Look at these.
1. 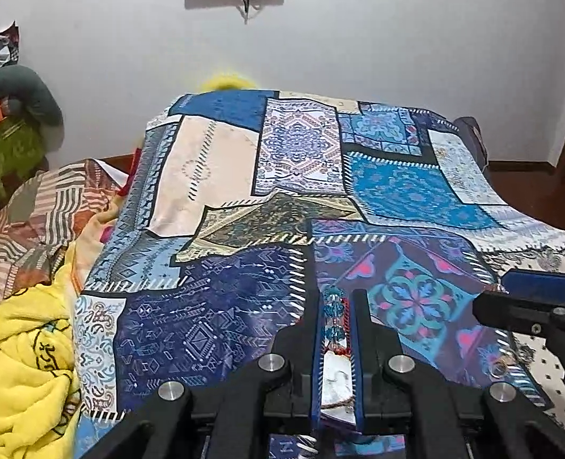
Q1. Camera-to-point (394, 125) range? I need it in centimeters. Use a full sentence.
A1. From the viewpoint of this photo, point (394, 125) is 71.9 centimeters away.

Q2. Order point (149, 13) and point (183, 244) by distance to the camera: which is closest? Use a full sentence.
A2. Checking point (149, 13) against point (183, 244), the one with less depth is point (183, 244).

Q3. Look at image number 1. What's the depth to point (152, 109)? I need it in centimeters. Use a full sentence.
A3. The estimated depth of point (152, 109) from the camera is 135.1 centimeters.

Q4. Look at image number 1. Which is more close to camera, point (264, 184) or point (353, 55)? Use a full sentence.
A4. From the camera's viewpoint, the closer of point (264, 184) and point (353, 55) is point (264, 184).

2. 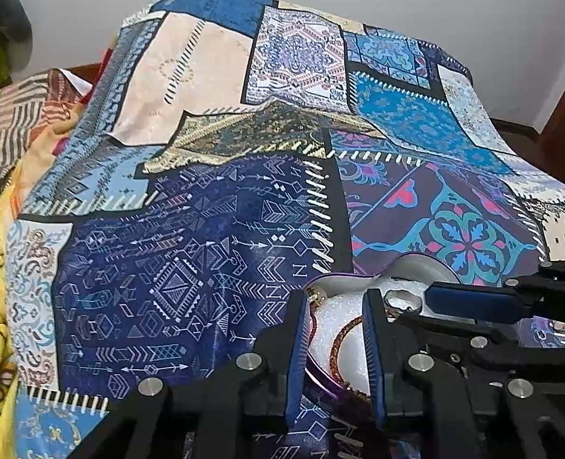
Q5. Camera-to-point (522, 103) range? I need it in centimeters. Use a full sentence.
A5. Looking through the camera, point (522, 103) is about 155.8 centimeters away.

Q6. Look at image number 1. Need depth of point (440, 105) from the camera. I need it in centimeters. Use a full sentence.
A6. Point (440, 105) is at a depth of 145.5 centimeters.

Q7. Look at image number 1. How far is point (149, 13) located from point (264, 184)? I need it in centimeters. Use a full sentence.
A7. The actual distance between point (149, 13) and point (264, 184) is close to 111.5 centimeters.

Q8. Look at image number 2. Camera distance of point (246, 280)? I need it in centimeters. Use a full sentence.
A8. Point (246, 280) sits 17.8 centimeters from the camera.

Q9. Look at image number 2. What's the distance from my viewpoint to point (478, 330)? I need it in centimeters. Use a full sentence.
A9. Along the camera's viewing axis, point (478, 330) is 11.1 centimeters out.

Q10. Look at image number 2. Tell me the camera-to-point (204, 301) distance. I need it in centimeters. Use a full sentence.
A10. Relative to the camera, point (204, 301) sits at a depth of 16.6 centimeters.

